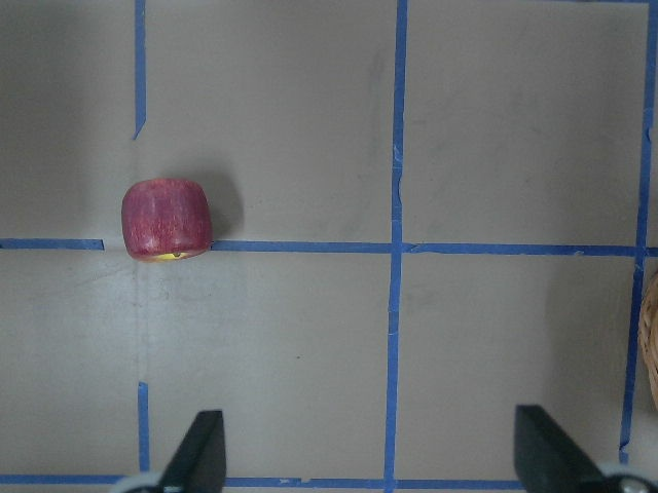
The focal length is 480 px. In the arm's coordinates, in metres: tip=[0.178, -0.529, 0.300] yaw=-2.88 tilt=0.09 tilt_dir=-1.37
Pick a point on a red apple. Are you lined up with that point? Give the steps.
Red apple: pixel (166, 213)
Spot straight below the gripper: (343, 299)
Gap right in the image ≈ -0.149 m
Gap up in the image ≈ 0.084 m
Image right, in the arm's axes = (cos(yaw), sin(yaw)) = (cos(-2.88), sin(-2.88)) = (-0.966, -0.259)
Image up, in the arm's axes = (-sin(yaw), cos(yaw)) = (0.259, -0.966)
Move = gap right * image right + gap up * image up = -0.149 * (-0.966, -0.259) + 0.084 * (0.259, -0.966) = (0.166, -0.043) m
Goal = tip + move = (0.178, -0.529) + (0.166, -0.043) = (0.344, -0.572) m
Length of the move = sqrt(0.166^2 + (-0.043)^2) = 0.171 m
Lined up (within 0.02 m)? 0.171 >= 0.02, so no
